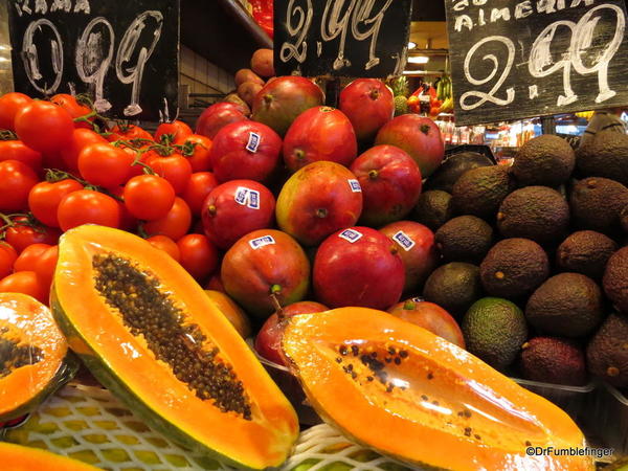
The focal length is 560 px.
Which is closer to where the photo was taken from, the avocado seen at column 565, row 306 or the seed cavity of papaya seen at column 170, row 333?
It's the seed cavity of papaya.
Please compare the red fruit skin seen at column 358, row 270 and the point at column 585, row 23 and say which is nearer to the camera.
The closer one is the red fruit skin seen at column 358, row 270.
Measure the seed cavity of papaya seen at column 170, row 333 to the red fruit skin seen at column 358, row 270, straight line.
approx 21.8 centimeters
